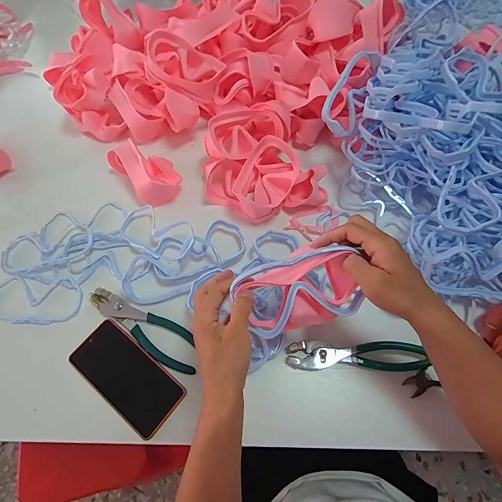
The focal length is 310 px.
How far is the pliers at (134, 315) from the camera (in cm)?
46.2
